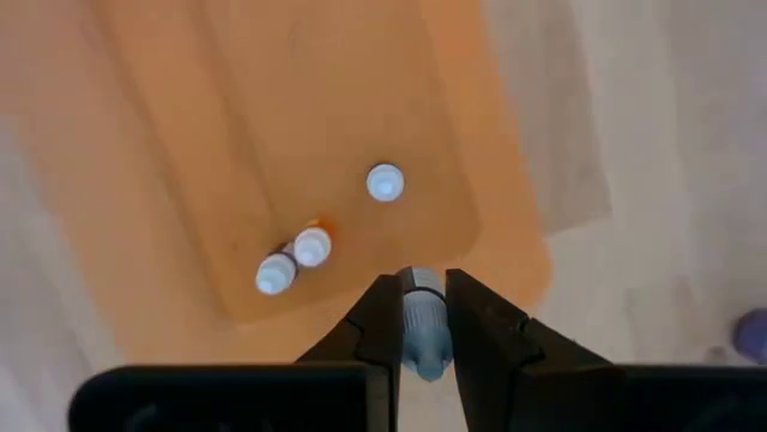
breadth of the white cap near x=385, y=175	1.7 centimetres
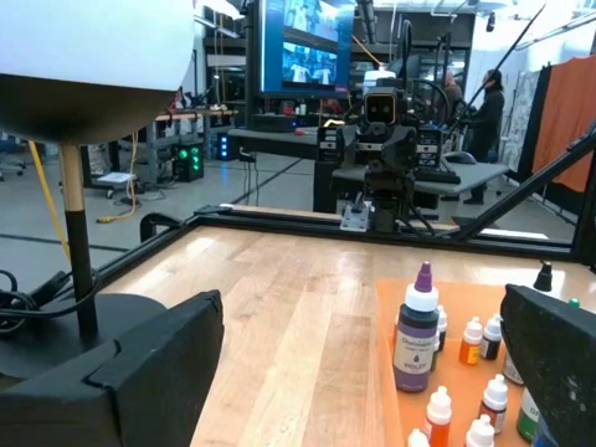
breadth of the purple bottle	3.3 centimetres
